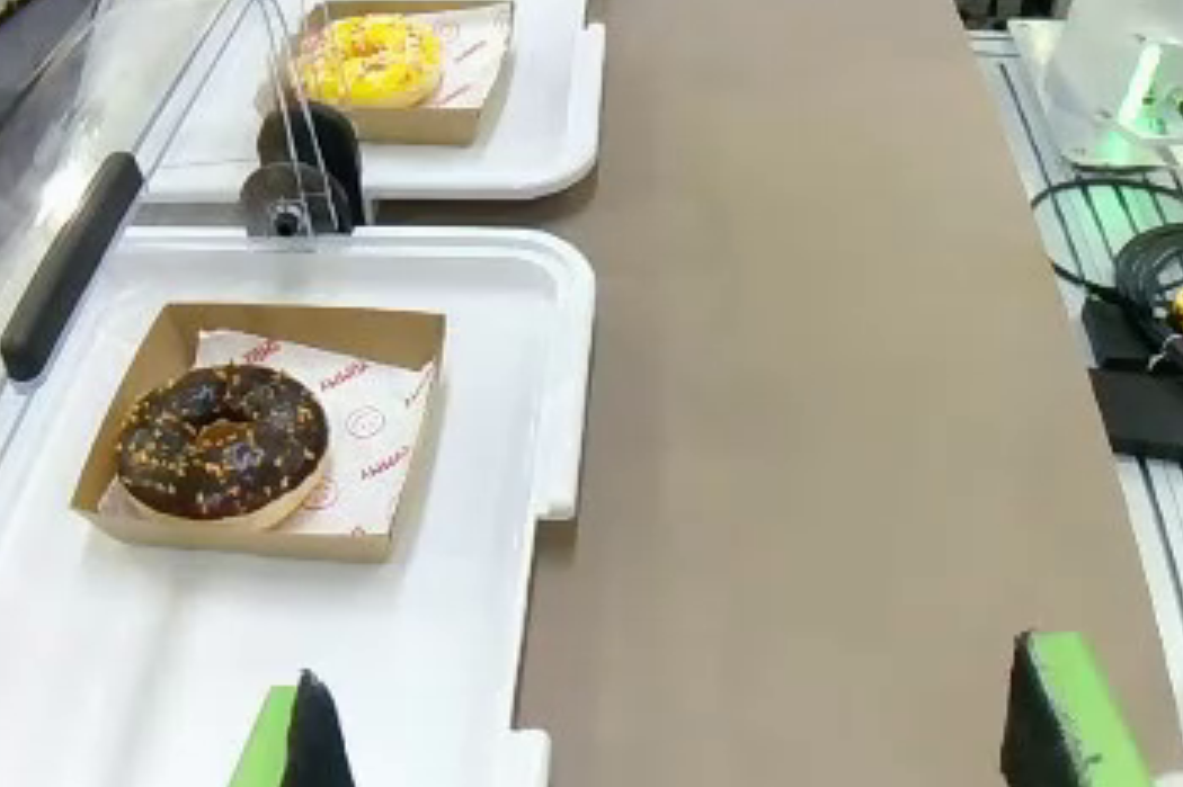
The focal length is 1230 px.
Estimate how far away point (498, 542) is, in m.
0.494
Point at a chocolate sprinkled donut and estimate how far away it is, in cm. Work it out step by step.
Pixel: (224, 444)
Edge pixels: (119, 445), (326, 445)
Apparent span = 326 - 119 = 207 px
Real span ≈ 9.0 cm
Distance = focal length · real span / apparent span = 1230 · 9.0 / 207 = 53.5 cm
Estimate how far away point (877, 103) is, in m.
0.741
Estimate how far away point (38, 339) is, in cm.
31.5
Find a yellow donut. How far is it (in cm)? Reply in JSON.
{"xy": [376, 62], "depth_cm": 72.9}
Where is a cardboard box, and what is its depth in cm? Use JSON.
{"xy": [370, 332], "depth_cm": 56.3}
